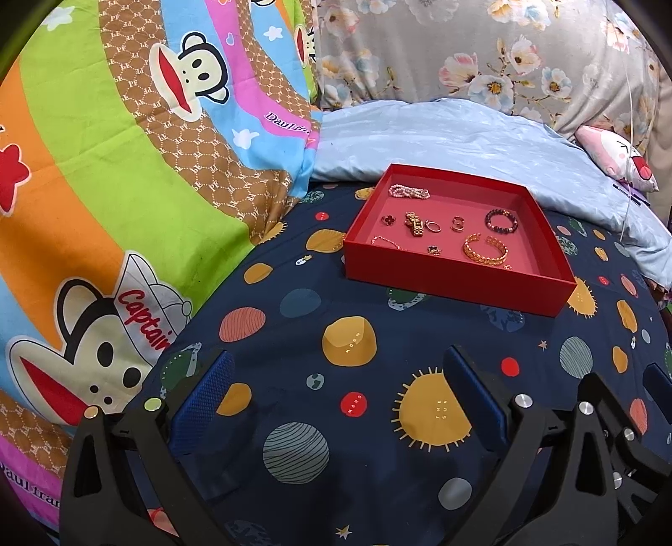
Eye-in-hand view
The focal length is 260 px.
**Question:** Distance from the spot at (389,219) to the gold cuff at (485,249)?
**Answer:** Approximately 0.136 m.

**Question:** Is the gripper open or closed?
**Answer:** The gripper is open, with its fingers spread apart.

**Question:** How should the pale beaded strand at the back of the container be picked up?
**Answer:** Gently, without pulling or tangling it

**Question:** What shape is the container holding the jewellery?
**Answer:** Rectangular

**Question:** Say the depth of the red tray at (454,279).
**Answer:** That's 0.220 m.

